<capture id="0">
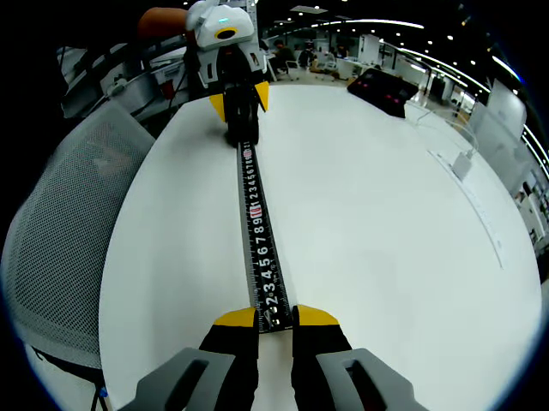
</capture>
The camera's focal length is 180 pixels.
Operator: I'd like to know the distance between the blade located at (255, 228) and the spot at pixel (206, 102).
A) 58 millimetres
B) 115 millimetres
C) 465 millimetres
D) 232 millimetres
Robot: C
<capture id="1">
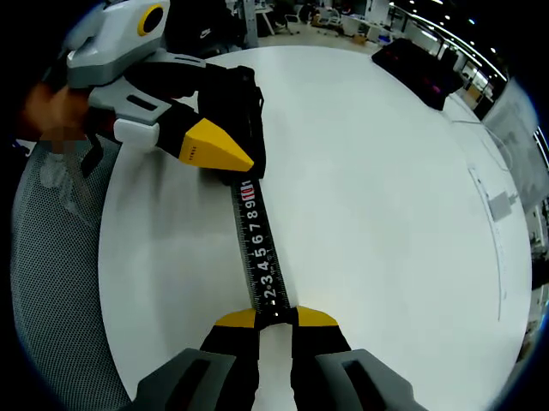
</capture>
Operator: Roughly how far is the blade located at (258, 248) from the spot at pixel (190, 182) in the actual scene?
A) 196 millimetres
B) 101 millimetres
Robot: B
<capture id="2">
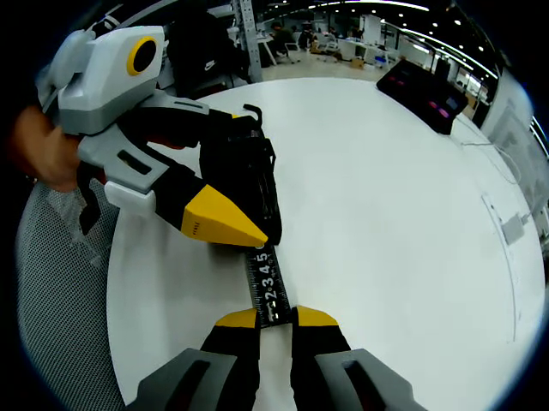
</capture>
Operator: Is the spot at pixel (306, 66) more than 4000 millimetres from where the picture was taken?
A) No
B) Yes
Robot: A
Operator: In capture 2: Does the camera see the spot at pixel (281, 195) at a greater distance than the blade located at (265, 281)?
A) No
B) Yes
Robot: B
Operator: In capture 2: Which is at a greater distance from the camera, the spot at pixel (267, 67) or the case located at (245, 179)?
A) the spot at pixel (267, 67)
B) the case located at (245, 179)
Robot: A
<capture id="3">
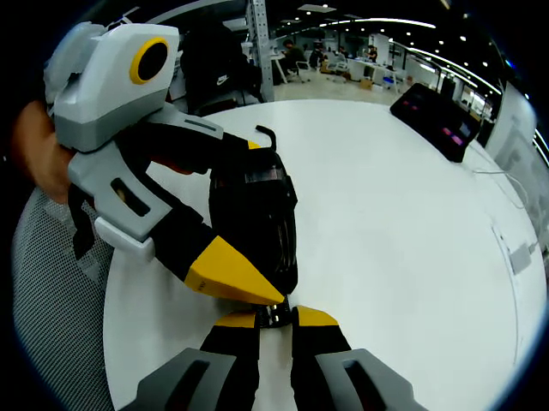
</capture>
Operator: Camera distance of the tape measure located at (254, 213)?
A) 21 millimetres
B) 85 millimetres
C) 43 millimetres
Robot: B
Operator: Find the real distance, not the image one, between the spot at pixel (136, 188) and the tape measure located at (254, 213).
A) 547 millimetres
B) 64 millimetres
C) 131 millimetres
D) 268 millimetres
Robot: B
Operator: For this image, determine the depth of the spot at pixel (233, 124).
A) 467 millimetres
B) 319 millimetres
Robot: B
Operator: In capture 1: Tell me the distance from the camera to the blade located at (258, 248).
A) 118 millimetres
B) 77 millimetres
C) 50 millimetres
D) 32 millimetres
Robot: A
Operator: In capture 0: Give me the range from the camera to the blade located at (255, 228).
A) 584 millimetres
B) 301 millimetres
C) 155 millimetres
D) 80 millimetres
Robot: C
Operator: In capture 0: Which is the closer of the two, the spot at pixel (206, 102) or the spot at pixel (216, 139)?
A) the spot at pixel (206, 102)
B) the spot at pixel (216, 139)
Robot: B
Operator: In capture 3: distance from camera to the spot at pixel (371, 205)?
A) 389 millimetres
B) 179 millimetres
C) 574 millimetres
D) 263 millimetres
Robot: B
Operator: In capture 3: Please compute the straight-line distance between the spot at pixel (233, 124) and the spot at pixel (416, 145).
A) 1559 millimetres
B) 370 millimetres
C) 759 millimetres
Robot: B
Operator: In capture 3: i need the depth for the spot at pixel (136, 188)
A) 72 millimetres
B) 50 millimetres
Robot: A
